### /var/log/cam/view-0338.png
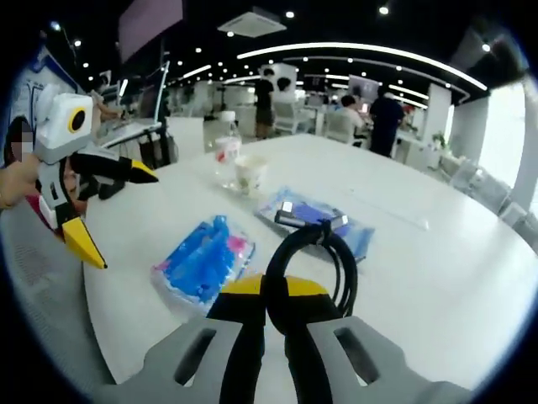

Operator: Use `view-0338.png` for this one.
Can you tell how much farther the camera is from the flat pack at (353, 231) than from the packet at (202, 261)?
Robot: Around 0.09 m deeper.
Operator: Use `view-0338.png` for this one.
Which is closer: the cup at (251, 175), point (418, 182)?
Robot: The cup at (251, 175) is nearer the lens.
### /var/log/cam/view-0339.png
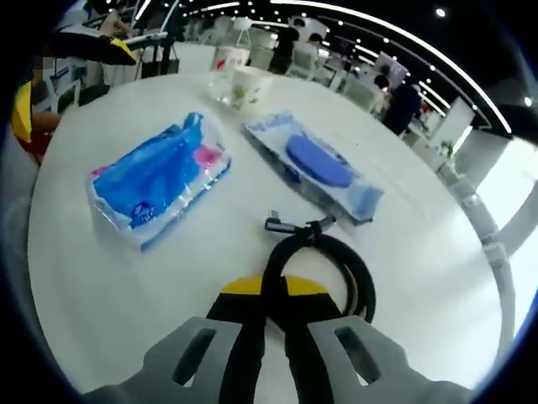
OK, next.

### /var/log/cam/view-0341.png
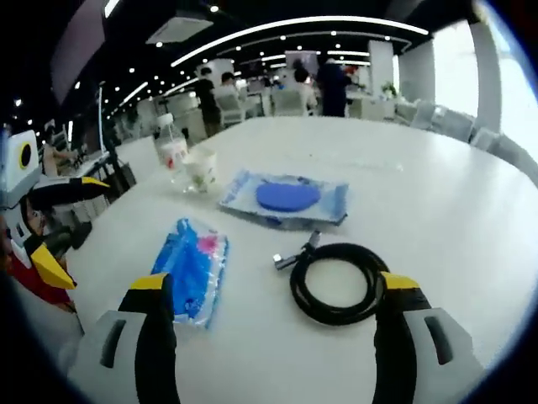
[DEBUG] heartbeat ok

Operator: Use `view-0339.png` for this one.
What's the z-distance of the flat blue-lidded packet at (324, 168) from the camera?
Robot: I'd say 0.22 m.
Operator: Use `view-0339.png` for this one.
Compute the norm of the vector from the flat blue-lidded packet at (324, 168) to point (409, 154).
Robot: I'd say 0.64 m.
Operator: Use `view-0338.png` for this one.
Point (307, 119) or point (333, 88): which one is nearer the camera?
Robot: It's point (307, 119).
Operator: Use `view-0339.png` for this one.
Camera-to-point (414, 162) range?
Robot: I'd estimate 0.53 m.
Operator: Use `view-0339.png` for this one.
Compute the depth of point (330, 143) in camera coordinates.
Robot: It's about 0.31 m away.
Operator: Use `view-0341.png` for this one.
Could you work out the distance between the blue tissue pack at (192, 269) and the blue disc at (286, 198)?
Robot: Estimated: 0.17 m.
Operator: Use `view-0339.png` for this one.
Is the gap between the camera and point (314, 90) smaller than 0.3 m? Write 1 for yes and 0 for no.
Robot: 0
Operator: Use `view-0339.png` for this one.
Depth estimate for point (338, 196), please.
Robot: It's about 0.20 m away.
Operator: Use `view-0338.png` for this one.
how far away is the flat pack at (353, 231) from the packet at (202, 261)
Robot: I'd say 0.25 m.
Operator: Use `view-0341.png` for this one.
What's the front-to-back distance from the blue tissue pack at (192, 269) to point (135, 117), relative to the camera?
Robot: It's 3.12 m deeper.
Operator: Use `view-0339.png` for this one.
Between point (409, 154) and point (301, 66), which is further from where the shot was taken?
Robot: Point (301, 66).
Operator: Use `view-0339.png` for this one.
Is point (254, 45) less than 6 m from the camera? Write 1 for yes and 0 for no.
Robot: 1
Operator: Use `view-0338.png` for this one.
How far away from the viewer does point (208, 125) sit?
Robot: Maybe 4.58 m.
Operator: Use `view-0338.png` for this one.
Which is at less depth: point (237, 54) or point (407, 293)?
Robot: Pretty sure it's point (407, 293).
